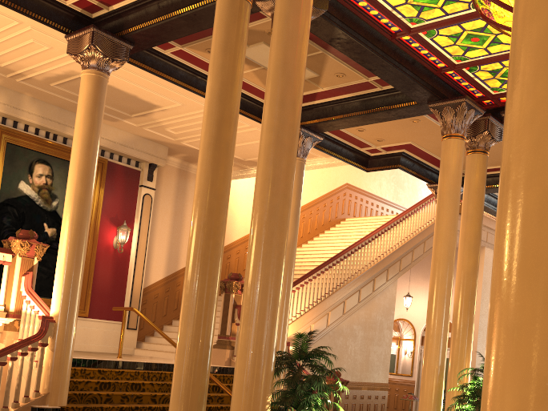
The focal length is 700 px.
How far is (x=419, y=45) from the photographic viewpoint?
9756 mm

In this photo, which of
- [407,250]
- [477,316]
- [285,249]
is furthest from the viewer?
[477,316]

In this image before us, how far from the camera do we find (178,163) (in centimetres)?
1741

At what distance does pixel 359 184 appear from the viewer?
75.8ft

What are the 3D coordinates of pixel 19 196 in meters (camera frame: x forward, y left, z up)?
(14.04, 4.97, 0.14)

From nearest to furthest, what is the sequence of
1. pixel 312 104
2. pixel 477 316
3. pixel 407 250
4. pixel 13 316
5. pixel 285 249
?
pixel 285 249
pixel 13 316
pixel 312 104
pixel 407 250
pixel 477 316

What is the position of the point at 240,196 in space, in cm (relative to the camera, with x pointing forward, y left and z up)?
(1896, 89, 21)

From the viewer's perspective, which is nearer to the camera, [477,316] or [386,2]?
[386,2]

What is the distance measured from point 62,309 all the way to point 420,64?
5946 mm

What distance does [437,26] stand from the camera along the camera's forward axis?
29.8 ft

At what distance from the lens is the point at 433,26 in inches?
360

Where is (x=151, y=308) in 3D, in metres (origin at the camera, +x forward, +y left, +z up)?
(16.48, 2.86, -2.43)

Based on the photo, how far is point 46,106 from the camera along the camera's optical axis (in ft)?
46.7

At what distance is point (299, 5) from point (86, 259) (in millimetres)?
9793

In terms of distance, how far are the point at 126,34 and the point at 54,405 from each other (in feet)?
16.3

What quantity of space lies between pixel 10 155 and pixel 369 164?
7232mm

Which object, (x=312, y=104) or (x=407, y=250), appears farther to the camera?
(x=407, y=250)

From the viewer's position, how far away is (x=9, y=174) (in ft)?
45.7

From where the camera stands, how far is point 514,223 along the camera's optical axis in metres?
1.06

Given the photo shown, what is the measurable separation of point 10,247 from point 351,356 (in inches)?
338

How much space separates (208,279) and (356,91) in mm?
5922

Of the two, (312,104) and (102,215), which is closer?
(312,104)

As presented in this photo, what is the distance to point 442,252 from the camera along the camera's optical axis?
1031 cm
